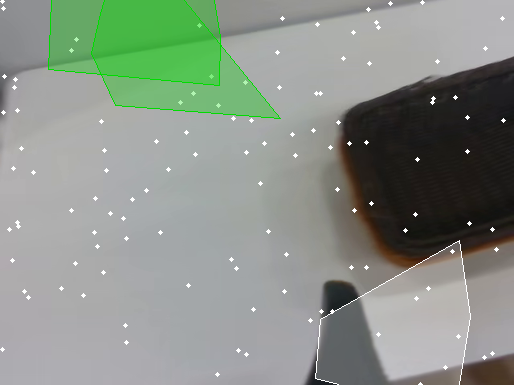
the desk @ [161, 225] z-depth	66cm
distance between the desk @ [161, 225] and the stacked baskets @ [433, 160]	36cm
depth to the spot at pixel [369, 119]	59cm
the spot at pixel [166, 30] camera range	79cm
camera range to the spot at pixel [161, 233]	65cm
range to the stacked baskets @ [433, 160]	60cm
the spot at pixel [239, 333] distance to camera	58cm
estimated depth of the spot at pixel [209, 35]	81cm
